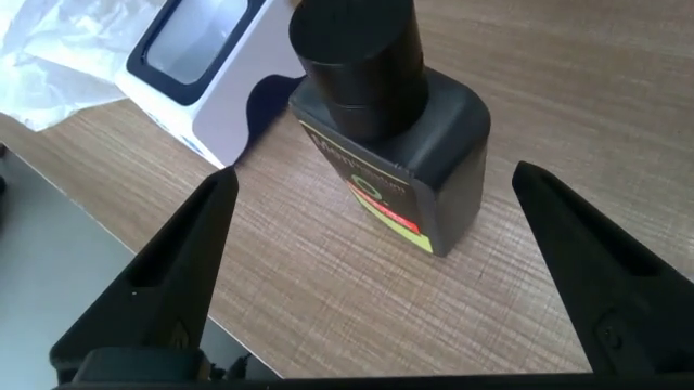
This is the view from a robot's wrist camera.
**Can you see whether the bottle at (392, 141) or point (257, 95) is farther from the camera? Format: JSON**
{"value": "point (257, 95)"}

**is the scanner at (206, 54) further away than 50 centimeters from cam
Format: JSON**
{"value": false}

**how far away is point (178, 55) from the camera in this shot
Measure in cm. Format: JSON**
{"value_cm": 23.8}

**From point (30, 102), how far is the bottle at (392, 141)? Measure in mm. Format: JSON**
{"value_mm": 344}

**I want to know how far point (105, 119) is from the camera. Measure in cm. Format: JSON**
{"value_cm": 31.6}

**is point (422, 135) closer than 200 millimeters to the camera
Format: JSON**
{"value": true}

